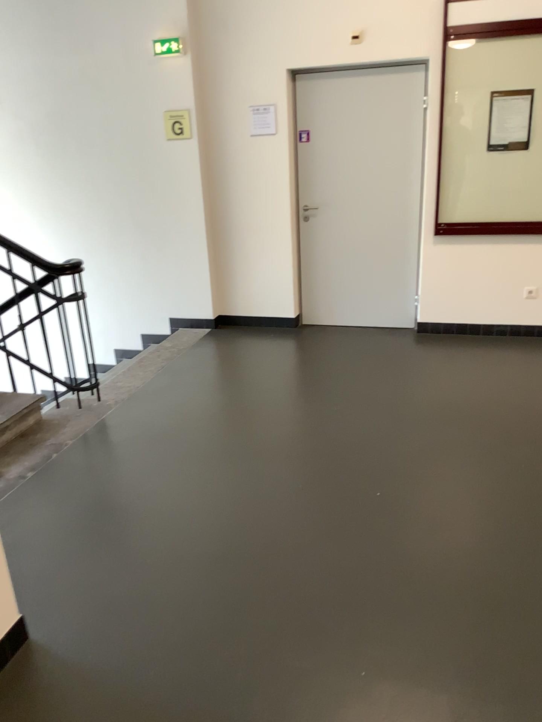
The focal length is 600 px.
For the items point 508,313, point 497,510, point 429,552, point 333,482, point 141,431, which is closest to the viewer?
point 429,552

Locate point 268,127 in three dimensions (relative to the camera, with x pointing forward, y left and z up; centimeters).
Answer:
(469, 1, 178)

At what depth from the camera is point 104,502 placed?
2764 millimetres

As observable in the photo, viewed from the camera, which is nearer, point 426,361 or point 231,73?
point 426,361

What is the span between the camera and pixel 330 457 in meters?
3.08

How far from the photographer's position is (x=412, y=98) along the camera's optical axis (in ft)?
14.6

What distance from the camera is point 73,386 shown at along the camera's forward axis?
373cm

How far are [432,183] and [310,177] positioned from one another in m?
0.98

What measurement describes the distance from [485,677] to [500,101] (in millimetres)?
3743

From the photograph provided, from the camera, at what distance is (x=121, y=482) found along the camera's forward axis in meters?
2.93

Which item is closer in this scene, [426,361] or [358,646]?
[358,646]

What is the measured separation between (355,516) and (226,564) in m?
0.61

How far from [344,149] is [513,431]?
2.63 m

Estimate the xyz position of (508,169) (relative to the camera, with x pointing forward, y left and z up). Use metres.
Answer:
(4.30, -1.72, 1.33)

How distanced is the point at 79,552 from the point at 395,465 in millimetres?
1517

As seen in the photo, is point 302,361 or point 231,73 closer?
point 302,361

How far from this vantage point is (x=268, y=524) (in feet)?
8.37

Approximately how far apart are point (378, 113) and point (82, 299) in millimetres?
2623

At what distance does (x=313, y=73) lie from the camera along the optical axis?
4.57m

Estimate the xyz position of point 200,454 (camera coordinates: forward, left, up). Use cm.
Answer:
(318, 37, -54)

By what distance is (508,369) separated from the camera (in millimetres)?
4008

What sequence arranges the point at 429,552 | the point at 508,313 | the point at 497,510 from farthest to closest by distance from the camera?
the point at 508,313
the point at 497,510
the point at 429,552

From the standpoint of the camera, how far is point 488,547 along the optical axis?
2336 mm
